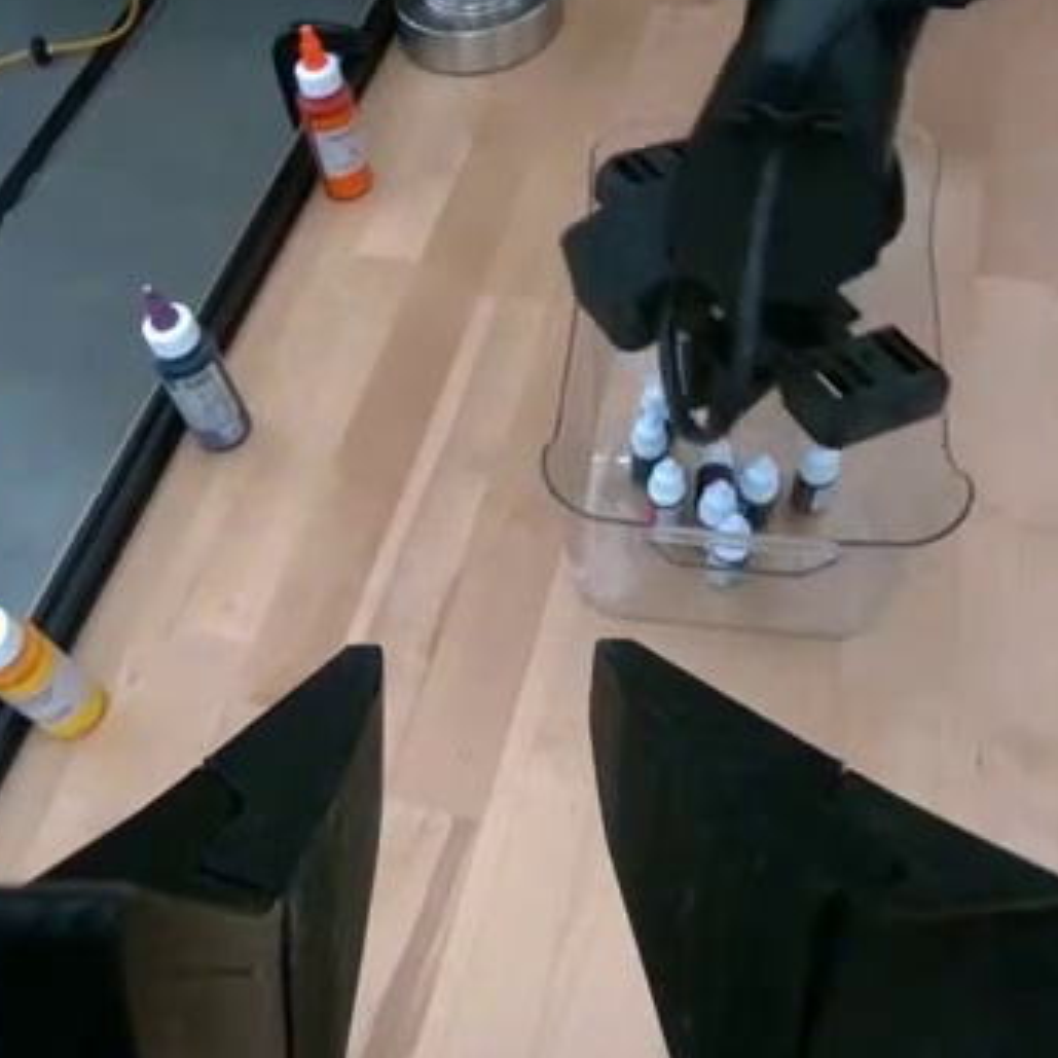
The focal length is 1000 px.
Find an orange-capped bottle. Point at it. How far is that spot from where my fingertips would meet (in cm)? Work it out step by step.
Where the fingertips would meet: at (500, 690), depth ≈ 11.0 cm
Orange-capped bottle: at (325, 103), depth ≈ 63.3 cm
Forward = object depth − fingertip depth = 63.3 − 11.0 = 52.3 cm
Right of the fingertips ≈ -6.2 cm
Down from the fingertips ≈ -28.1 cm
Straight-line distance = √(forward² + right² + down²) = √(52.3² + (-6.2)² + (-28.1)²) = 59.7 cm
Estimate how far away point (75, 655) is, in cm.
53.7
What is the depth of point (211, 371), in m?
0.545
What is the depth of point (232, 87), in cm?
237.0
